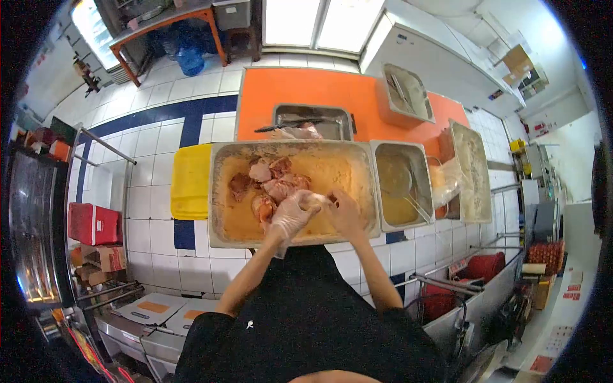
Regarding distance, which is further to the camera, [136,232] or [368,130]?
[136,232]

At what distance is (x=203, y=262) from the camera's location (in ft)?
4.295

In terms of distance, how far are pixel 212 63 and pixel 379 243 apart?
2.387 m

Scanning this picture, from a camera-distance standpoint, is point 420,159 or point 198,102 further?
point 198,102

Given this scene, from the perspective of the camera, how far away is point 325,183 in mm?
741

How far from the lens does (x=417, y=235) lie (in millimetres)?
1614

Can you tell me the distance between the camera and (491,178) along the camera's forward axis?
1731mm

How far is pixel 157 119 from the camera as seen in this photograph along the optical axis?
4.615 feet

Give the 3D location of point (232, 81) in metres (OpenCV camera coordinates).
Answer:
(-0.732, -1.068, 1.622)

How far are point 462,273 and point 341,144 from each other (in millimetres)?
2073

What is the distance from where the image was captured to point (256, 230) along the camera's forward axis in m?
0.657

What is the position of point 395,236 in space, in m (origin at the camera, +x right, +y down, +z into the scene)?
(0.767, 0.400, 1.557)

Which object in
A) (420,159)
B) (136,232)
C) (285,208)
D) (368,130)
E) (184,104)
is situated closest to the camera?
(285,208)

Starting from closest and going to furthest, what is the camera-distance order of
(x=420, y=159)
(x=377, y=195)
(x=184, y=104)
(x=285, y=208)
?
1. (x=285, y=208)
2. (x=377, y=195)
3. (x=420, y=159)
4. (x=184, y=104)

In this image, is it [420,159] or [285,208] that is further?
[420,159]

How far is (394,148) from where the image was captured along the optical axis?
73.9 cm

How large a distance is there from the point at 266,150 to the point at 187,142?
128.7 cm

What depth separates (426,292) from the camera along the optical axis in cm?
129.3

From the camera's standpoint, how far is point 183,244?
1.285 meters

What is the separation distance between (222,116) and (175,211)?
1.027 meters

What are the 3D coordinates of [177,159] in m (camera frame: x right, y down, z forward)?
(-0.646, -0.151, 0.818)

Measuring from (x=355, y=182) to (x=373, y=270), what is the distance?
0.369m

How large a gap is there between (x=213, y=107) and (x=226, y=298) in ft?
5.707
